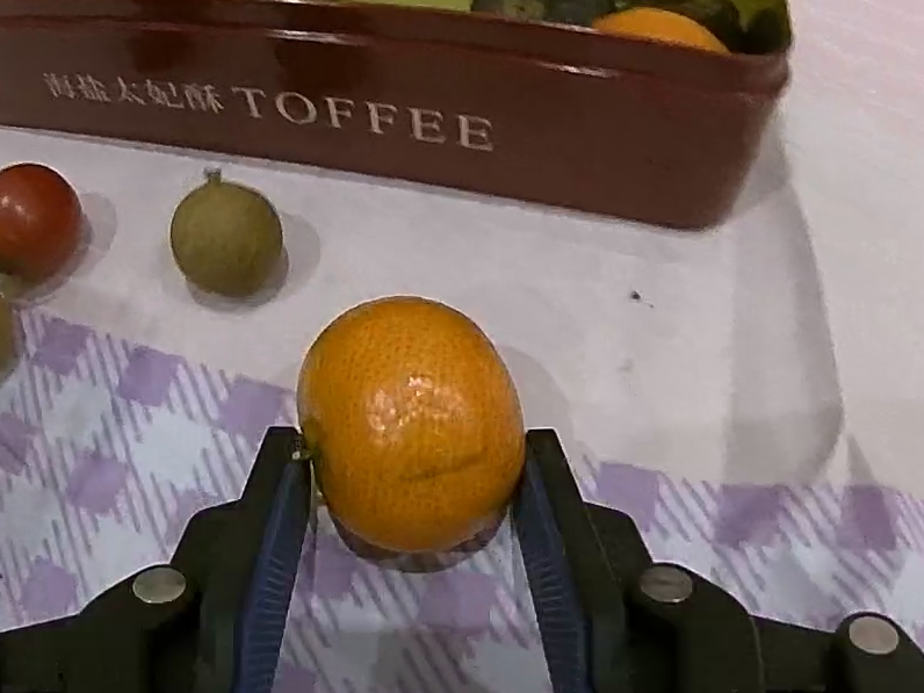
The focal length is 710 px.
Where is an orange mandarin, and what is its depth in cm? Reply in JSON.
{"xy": [411, 425], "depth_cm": 10.1}
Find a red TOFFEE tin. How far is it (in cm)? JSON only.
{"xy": [368, 112], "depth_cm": 15.4}
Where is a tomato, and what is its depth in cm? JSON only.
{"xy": [22, 208], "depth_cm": 14.7}
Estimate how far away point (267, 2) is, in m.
0.135
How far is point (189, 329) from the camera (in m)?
0.153
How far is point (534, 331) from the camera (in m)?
0.147
